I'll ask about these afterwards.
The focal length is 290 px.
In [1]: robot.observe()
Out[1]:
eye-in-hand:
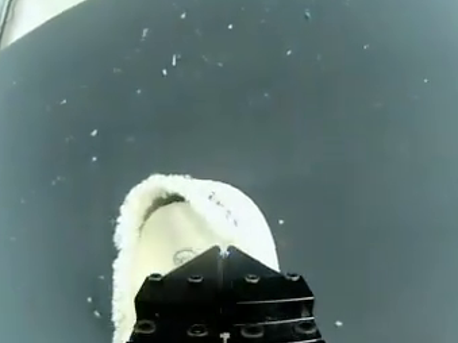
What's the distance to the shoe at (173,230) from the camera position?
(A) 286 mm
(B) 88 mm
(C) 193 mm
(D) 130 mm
(D) 130 mm
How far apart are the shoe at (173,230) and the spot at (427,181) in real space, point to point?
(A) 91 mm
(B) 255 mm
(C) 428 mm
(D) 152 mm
(D) 152 mm
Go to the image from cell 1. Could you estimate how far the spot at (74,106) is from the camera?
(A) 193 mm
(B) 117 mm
(A) 193 mm
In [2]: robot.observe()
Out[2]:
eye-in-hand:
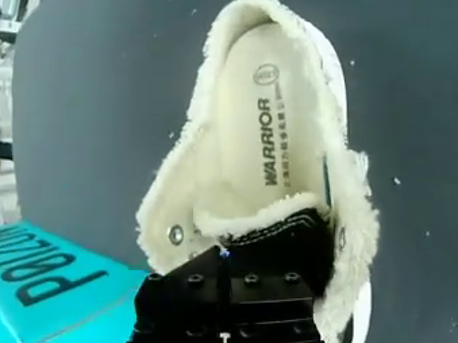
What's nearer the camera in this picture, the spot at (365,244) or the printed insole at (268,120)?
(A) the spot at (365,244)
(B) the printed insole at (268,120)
(A) the spot at (365,244)
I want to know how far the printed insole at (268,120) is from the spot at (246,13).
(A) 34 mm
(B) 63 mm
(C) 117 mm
(B) 63 mm
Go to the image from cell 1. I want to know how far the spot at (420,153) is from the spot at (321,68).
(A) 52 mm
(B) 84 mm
(B) 84 mm
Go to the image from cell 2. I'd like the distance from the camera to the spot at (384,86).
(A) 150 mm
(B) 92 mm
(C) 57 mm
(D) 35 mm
(A) 150 mm
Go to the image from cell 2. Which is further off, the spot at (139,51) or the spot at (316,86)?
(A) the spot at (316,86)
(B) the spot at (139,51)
(B) the spot at (139,51)
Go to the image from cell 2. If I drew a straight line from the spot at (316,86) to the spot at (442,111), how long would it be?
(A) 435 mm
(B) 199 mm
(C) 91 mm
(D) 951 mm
(C) 91 mm
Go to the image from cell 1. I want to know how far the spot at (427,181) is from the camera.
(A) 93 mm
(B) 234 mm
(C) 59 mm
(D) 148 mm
(D) 148 mm
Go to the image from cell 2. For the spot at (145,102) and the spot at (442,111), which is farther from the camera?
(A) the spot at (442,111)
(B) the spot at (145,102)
(B) the spot at (145,102)
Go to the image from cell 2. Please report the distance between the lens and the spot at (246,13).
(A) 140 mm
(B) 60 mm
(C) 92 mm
(A) 140 mm
